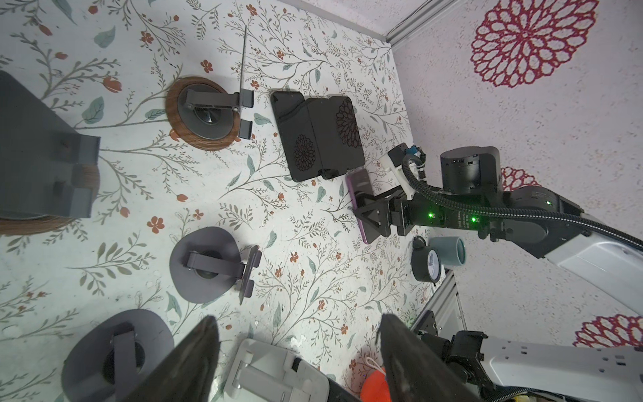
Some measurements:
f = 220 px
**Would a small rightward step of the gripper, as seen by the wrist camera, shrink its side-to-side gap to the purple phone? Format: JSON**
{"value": "yes"}

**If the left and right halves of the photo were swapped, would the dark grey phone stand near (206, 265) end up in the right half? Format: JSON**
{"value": "yes"}

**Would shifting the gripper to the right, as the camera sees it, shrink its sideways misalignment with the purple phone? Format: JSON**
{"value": "yes"}

